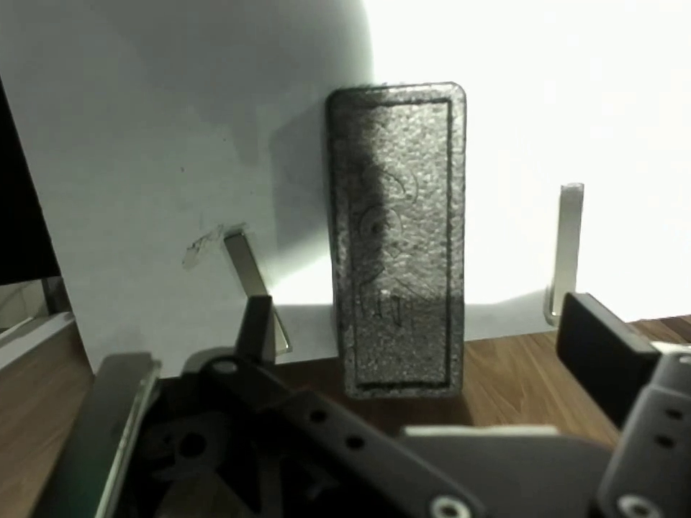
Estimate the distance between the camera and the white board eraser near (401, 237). 20.5 centimeters
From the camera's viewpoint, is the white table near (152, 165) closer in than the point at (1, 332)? Yes
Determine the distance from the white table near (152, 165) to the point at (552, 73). 17.3 centimeters
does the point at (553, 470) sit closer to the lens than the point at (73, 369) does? Yes
